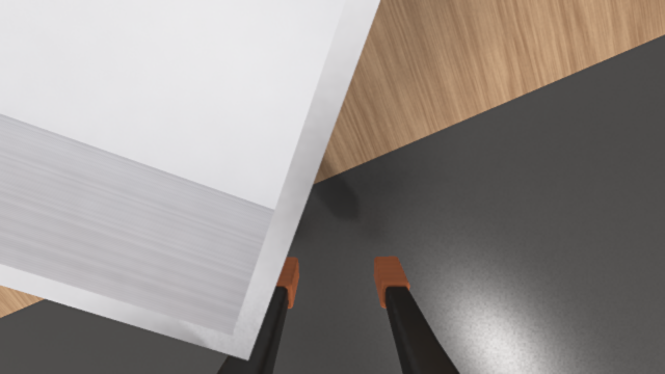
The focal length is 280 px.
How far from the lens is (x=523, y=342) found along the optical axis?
0.389 ft

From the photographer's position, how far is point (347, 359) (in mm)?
122

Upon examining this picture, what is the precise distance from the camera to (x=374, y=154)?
0.098m

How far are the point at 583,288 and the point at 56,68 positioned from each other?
205 millimetres

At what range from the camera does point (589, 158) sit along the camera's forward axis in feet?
0.323

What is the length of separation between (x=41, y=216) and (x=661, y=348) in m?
0.216

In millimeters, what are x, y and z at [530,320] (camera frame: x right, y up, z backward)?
(82, -55, -116)

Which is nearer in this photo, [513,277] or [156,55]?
[156,55]

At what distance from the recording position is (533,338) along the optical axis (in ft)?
0.387

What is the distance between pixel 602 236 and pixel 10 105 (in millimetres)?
213

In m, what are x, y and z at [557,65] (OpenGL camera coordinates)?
(0.073, 0.039, -0.091)

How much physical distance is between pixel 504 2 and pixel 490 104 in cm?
3.0

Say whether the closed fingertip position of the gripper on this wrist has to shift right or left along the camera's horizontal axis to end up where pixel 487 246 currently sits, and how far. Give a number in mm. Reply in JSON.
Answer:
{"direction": "right", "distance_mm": 58}

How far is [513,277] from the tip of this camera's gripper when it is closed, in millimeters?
72

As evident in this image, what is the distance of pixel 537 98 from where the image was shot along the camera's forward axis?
0.094m

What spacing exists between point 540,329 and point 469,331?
0.097ft

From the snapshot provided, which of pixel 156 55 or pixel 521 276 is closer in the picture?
pixel 156 55

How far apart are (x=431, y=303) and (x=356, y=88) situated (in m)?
0.089

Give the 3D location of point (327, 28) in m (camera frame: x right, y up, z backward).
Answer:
(-0.001, 0.048, -0.086)

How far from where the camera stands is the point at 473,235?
106 mm

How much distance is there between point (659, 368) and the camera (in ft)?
0.397

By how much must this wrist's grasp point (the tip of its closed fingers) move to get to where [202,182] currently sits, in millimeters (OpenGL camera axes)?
(-47, 29, -3)

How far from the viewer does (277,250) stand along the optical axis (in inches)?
1.66
